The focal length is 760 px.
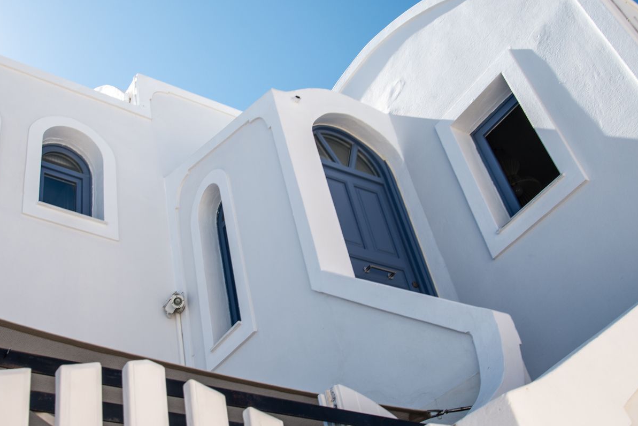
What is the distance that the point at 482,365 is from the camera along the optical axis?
4.31 meters

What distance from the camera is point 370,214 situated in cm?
751

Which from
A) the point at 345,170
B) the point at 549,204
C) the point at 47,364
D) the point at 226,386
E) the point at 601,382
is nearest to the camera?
the point at 47,364

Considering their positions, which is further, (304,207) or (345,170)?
(345,170)

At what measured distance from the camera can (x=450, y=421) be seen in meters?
3.94

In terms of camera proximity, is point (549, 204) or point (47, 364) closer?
point (47, 364)

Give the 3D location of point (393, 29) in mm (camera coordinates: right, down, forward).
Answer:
(848, -2096, 8694)

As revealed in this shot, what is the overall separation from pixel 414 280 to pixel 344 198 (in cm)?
104

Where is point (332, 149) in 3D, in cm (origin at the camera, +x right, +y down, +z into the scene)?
(14, -68, 812)

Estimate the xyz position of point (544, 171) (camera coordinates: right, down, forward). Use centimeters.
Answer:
(204, -38, 705)

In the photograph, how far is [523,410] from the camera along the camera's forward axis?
2.78m

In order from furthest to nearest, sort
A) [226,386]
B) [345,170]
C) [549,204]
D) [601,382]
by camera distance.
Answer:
[345,170]
[549,204]
[226,386]
[601,382]

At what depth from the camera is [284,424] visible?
3161mm

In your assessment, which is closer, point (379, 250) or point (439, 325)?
point (439, 325)

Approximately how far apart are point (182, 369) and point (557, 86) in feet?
15.5

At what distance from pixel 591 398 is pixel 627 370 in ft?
1.13

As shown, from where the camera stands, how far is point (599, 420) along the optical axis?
3034 mm

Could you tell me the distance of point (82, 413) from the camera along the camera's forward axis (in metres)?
2.20

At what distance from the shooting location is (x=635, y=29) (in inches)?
254

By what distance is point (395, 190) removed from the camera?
797 centimetres

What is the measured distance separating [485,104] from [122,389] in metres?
5.77

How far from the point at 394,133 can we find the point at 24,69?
13.7ft

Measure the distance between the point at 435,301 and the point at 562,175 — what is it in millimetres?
2160
